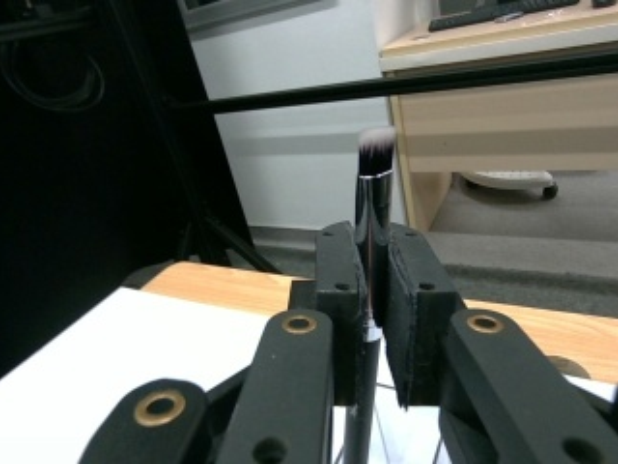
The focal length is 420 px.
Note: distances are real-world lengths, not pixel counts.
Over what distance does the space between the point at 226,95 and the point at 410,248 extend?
1601mm

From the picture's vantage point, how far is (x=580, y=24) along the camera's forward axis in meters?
0.949

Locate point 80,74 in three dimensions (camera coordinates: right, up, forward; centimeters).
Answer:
(-71.1, 49.1, 133.5)

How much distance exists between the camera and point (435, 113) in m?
1.299

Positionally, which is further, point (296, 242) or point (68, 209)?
point (296, 242)

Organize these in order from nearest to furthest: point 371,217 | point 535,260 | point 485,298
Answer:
point 371,217, point 485,298, point 535,260

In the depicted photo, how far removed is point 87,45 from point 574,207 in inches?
71.03

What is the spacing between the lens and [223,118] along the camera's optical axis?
5.432ft

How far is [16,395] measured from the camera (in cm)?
46.0

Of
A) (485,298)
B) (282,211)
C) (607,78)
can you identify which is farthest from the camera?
(282,211)

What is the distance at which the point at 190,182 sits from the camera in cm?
156.6

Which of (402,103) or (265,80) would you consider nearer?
(402,103)

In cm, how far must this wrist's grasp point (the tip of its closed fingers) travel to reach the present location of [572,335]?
35.2

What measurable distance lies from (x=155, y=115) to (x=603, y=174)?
5.897 ft

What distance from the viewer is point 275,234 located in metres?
1.854

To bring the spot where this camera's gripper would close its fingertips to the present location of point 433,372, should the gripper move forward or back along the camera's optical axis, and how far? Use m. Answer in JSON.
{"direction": "back", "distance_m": 0.032}

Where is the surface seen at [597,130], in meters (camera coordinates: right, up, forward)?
(0.798, 0.280, 1.114)

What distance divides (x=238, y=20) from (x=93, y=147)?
63.2 cm

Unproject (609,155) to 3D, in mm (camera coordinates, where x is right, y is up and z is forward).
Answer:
(844, 214, 1131)

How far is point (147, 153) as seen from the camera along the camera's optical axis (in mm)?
1537

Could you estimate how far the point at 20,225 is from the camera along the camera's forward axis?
3.988 ft

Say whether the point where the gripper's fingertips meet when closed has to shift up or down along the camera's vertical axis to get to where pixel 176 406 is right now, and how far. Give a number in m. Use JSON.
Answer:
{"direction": "down", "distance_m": 0.017}

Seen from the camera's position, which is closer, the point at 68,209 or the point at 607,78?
the point at 607,78

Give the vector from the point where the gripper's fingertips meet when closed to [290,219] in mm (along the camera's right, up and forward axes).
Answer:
(-89, 59, 1649)

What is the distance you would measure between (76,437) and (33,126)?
1.138 meters

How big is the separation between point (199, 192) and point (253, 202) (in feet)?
0.848

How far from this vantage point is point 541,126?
1.176 meters
